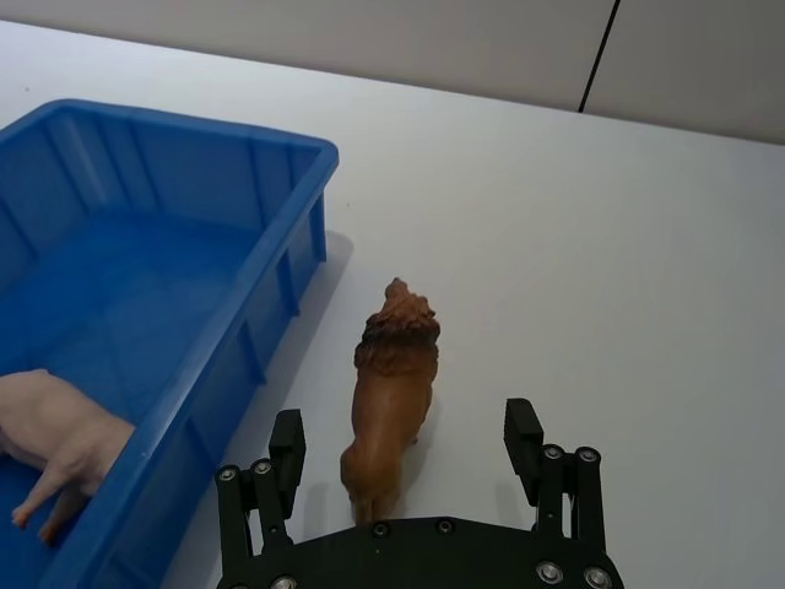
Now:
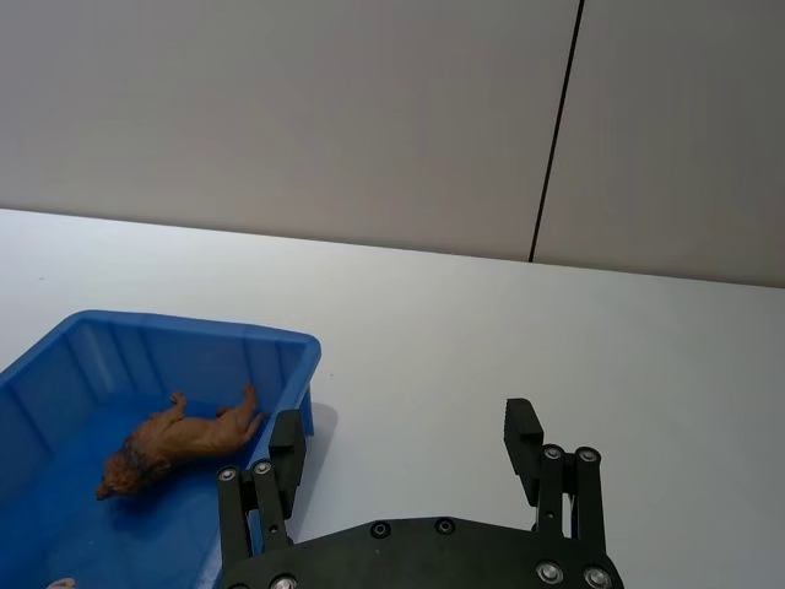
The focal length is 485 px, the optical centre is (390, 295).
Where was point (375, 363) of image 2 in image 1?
[397, 199]
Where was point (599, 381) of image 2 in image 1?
[647, 236]
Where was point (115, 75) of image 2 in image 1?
out of view
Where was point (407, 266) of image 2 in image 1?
[439, 106]
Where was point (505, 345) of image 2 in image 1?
[545, 192]
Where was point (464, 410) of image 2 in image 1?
[493, 252]
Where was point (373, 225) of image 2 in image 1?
[403, 58]
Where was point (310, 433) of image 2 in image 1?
[323, 259]
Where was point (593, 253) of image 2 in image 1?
[653, 106]
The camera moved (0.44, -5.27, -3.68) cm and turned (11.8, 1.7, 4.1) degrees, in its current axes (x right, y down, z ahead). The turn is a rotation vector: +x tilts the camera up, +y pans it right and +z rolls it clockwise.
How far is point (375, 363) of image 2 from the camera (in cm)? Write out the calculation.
In image 1: (397, 199)
Lens distortion: small
With the camera's turn undone = (397, 199) rotated by (-11.8, -1.7, -4.1) degrees = (379, 300)
Parallax in y = 300 - 363 = -63 px
Pixels from centre = 300 - 295 = 5 px
Depth = (focal length * move down - pixels from centre * move ahead) / parallax = (485 * (-5.27) - 5 * (-3.68)) / (-63) = (-2555.95 - (-18.4)) / (-63) = -2537.55 / (-63) = 40.3 cm
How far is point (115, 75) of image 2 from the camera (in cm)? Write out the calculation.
In image 1: out of view, so can't triangulate
Depth: about 49.1 cm
